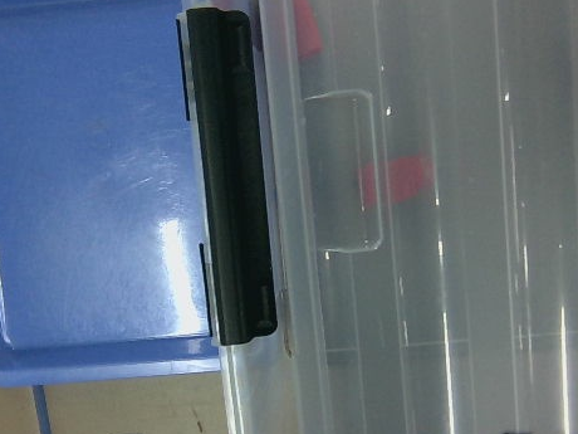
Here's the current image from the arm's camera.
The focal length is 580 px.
the latch long side ... 17.7 cm
true width of the latch ... 3.4 cm
